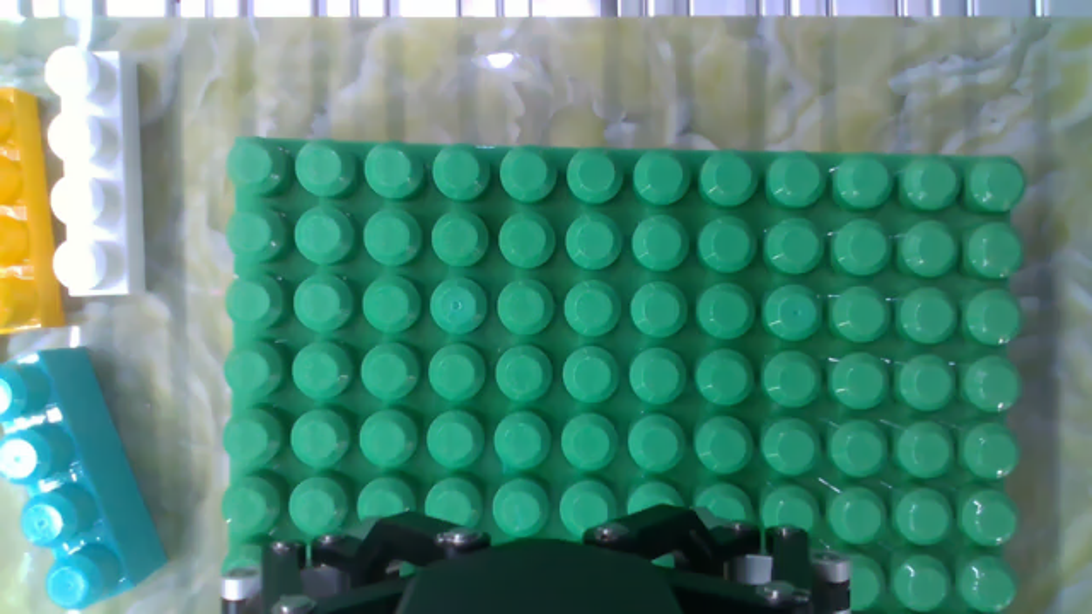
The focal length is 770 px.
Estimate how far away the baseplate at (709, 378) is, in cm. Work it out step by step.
Physical size ≈ 37.4 cm
Edges: (225, 366), (1019, 386)
Size in pixels = √((1019 − 225)² + (386 − 366)²) = 794 px
Depth = focal length × physical size ÷ size in pixels = 770 × 37.4 ÷ 794 = 36.3 cm
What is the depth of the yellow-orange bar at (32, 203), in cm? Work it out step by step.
Physical size ≈ 12.4 cm
Edges: (32, 98), (32, 326)
Size in pixels = 326 − 98 = 228 px
Depth = focal length × physical size ÷ size in pixels = 770 × 12.4 ÷ 228 = 41.9 cm
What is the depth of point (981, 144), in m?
0.434
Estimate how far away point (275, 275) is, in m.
0.370
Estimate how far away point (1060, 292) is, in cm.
43.6
